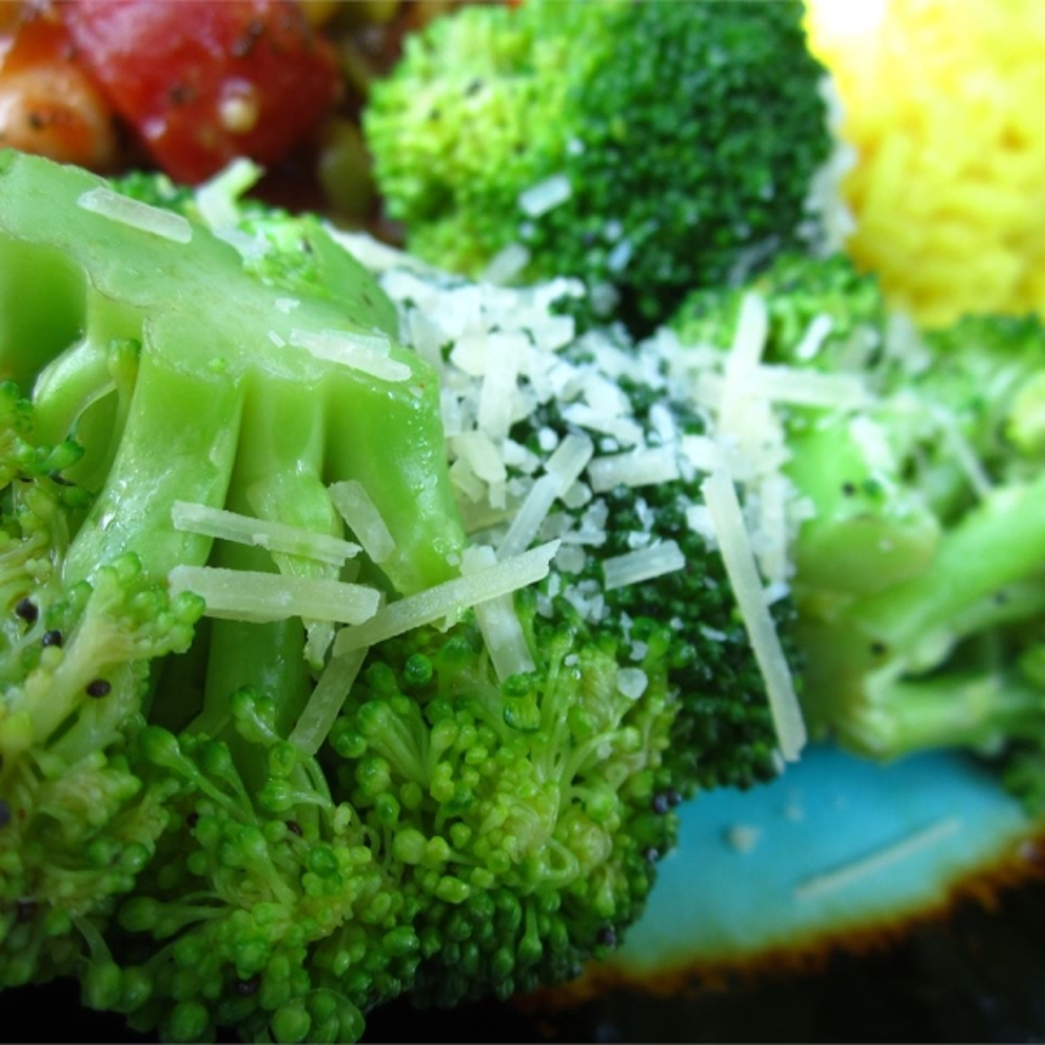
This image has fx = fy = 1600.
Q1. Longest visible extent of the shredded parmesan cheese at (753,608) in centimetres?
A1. 2.0

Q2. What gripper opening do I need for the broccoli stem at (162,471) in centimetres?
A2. 0.6

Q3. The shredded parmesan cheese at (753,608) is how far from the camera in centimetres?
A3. 10.5

